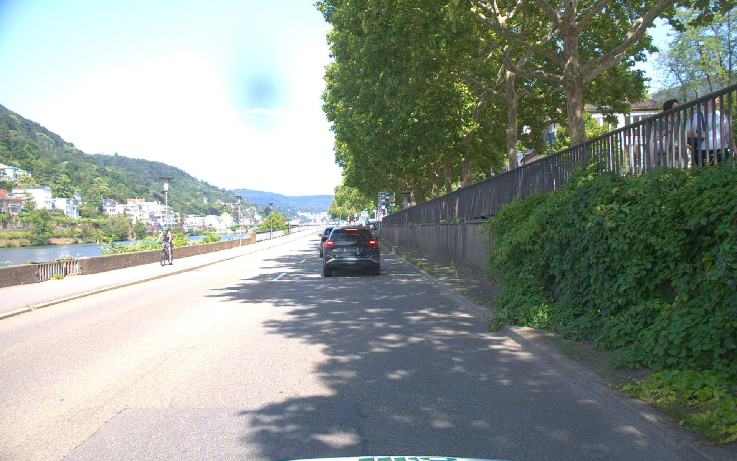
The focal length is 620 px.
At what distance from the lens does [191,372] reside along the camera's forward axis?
22.4 feet

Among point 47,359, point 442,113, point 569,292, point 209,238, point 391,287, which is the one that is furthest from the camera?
point 209,238

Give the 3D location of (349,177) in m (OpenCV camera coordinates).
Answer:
(-2.99, -5.56, 73.03)

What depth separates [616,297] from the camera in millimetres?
7113

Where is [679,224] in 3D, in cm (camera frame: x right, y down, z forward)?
(288, -2, 585)

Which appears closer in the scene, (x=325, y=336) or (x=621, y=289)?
(x=621, y=289)

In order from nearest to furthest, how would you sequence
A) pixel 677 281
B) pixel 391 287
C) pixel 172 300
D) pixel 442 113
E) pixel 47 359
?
1. pixel 677 281
2. pixel 47 359
3. pixel 172 300
4. pixel 391 287
5. pixel 442 113

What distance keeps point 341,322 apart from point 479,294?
3664 mm

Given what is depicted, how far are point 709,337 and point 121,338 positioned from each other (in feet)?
25.0

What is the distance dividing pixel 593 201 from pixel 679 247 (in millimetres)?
2304

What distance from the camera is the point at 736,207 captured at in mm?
4785

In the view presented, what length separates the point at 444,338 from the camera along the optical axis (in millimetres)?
8586

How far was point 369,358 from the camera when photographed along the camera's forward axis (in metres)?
7.33

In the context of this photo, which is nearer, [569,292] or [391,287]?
[569,292]

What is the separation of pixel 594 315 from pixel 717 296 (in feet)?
7.98

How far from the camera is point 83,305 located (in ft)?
46.7

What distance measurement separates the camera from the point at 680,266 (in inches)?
239

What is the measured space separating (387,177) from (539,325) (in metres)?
54.2

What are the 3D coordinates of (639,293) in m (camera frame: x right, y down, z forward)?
(2.91, 0.70, 6.80)

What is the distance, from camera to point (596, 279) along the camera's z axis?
7.60 m

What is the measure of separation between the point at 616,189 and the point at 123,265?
23.6 metres

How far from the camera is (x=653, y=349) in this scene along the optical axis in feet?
19.4

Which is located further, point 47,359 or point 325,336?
point 325,336
